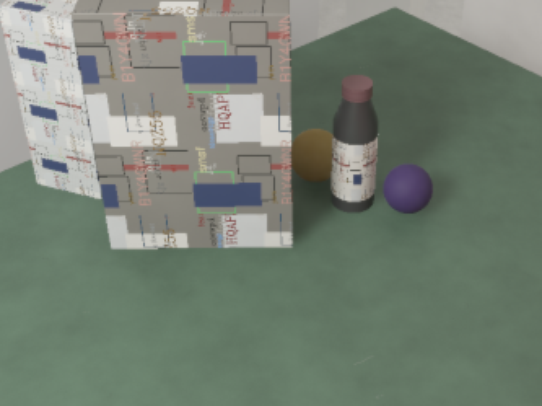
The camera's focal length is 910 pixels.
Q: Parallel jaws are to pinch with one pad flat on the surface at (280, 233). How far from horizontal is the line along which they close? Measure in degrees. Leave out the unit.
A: 0
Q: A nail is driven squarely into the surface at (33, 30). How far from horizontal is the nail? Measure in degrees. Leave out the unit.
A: 0
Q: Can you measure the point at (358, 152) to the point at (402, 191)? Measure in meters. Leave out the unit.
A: 0.060
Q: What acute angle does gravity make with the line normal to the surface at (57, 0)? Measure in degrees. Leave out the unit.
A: 0
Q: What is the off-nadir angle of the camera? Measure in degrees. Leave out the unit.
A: 52
